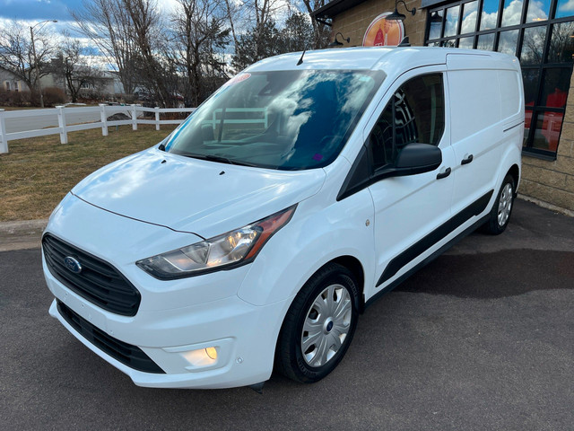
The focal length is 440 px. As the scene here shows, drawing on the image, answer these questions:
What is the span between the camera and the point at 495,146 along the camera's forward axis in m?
4.38

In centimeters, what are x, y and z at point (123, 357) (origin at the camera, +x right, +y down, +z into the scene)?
(-86, 75, 231)

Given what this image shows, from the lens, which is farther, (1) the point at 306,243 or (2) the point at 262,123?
(2) the point at 262,123

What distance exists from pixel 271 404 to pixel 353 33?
12.6 meters

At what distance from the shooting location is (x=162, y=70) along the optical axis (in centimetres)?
2319

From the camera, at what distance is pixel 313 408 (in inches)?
98.5

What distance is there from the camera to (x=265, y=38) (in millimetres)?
22875

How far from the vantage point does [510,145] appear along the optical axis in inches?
188

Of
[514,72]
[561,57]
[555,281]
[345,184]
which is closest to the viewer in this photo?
[345,184]

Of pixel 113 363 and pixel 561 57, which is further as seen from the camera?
pixel 561 57

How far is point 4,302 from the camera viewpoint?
3686 mm

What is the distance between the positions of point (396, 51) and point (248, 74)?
4.07 feet

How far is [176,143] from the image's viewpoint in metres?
3.48

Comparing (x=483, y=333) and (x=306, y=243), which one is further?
(x=483, y=333)

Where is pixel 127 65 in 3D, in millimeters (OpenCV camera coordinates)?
(-10553, -9899, 29062)

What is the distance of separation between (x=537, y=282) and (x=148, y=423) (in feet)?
11.8

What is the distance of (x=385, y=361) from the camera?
2.92 m

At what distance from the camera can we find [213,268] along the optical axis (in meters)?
2.12

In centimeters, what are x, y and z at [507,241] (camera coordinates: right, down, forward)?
(259, 30, 516)

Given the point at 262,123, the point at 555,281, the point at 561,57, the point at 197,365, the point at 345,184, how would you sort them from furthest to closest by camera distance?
1. the point at 561,57
2. the point at 555,281
3. the point at 262,123
4. the point at 345,184
5. the point at 197,365

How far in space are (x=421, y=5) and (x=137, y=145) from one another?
8.40 m

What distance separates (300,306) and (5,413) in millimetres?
1766

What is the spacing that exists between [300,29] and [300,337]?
2309cm
